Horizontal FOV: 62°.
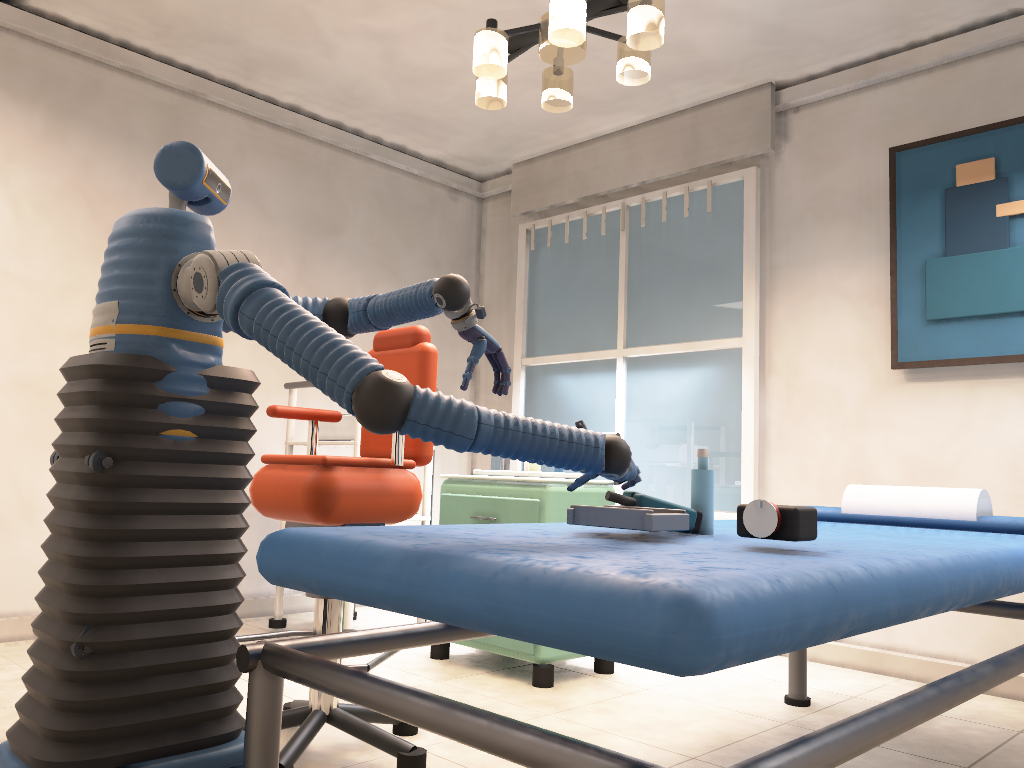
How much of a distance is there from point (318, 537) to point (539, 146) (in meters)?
4.416

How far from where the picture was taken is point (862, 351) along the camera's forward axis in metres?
4.190

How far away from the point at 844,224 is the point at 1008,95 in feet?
2.901

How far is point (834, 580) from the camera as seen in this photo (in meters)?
1.297

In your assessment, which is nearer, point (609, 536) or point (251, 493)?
point (609, 536)

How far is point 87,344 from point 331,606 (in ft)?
8.175

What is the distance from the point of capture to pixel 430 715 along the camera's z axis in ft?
4.343

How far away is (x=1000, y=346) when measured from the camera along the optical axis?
3.680 meters

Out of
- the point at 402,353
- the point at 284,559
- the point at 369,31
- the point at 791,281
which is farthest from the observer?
the point at 791,281

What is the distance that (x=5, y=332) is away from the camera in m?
3.993

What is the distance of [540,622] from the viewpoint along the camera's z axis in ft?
3.805

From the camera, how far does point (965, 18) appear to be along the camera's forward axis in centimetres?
388.1

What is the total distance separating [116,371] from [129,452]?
0.168 meters

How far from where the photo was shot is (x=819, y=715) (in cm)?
316.0

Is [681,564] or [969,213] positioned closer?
[681,564]

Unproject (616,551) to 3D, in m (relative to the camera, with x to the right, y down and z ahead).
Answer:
(0.179, 0.288, 1.457)

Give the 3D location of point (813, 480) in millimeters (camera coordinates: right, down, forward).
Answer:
(1526, 489, 4296)

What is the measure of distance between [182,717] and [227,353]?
326.7cm

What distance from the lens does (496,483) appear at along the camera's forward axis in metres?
3.719

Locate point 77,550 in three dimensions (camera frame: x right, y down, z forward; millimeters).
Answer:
(-869, 333, 1698)

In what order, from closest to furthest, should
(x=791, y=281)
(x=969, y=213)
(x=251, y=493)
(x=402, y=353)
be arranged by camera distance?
(x=251, y=493)
(x=402, y=353)
(x=969, y=213)
(x=791, y=281)

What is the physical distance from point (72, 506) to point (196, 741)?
557 millimetres

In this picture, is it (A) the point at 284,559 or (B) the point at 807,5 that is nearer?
(A) the point at 284,559
